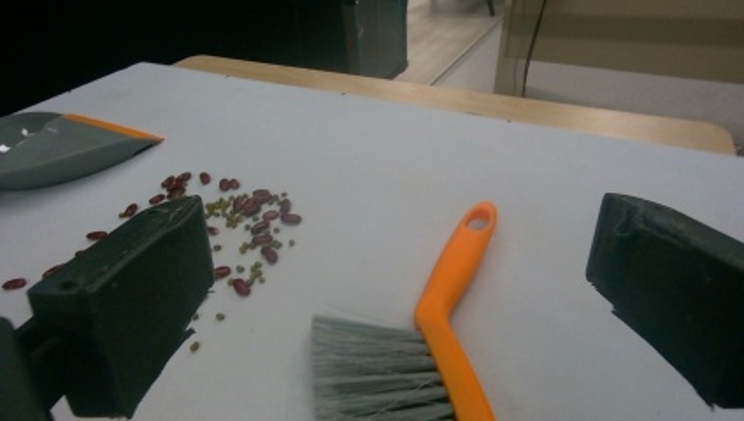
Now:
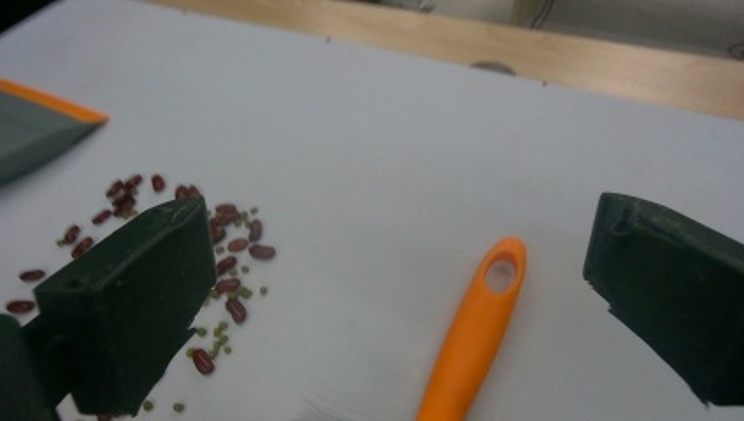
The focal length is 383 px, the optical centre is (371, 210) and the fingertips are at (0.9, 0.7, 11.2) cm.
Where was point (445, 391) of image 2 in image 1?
[436, 290]
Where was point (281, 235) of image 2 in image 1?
[306, 209]
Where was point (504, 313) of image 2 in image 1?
[481, 242]
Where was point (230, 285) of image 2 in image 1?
[265, 239]
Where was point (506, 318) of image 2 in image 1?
[483, 246]
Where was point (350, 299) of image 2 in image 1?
[361, 247]
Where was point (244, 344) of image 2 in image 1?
[275, 277]
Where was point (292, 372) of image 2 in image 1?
[314, 293]
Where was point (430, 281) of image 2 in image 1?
[424, 234]
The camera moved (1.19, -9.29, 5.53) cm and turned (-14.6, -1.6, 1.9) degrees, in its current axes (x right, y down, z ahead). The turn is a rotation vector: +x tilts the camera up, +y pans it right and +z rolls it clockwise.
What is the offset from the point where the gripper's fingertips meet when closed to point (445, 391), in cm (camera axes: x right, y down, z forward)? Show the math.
Same point in image 1: (436, 290)
Lens distortion: small
With the camera's turn undone = (436, 290) rotated by (14.6, 1.6, -1.9) degrees = (447, 189)
Parallax in y = 189 − 391 = -202 px
Pixels from centre = 189 − 210 = -21 px
Depth = (focal length × move down − pixels from centre × move ahead) / parallax = (383 × (-9.29) − (-21) × 5.53) / (-202) = (-3558.07 − (-116.13)) / (-202) = -3441.94 / (-202) = 17.0 cm
Right of the camera = (x − centre x) × depth / focal length = (445 − 371) × 17.0 / 383 = 3.3 cm
Down from the camera = (y − centre y) × depth / focal length = (391 − 210) × 17.0 / 383 = 8.0 cm
From the fingertips = (right, down, depth) − fingertips = (3.3, 8.0, 17.0) − (0.9, 0.7, 11.2) = (2.4, 7.3, 5.8) cm
Between the fingers? no
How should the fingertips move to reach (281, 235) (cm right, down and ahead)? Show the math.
Same point in image 1: (306, 209)
Lens distortion: small
With the camera's turn undone = (306, 209) rotated by (14.6, 1.6, -1.9) degrees = (313, 111)
Parallax in y = 111 − 235 = -124 px
Pixels from centre = 111 − 210 = -99 px
Depth = (focal length × move down − pixels from centre × move ahead) / parallax = (383 × (-9.29) − (-99) × 5.53) / (-124) = (-3558.07 − (-547.47)) / (-124) = -3010.6 / (-124) = 24.3 cm
Right of the camera = (x − centre x) × depth / focal length = (281 − 371) × 24.3 / 383 = -5.7 cm
Down from the camera = (y − centre y) × depth / focal length = (235 − 210) × 24.3 / 383 = 1.6 cm
From the fingertips = (right, down, depth) − fingertips = (-5.7, 1.6, 24.3) − (0.9, 0.7, 11.2) = (-6.6, 0.9, 13.1) cm
Between the fingers? no
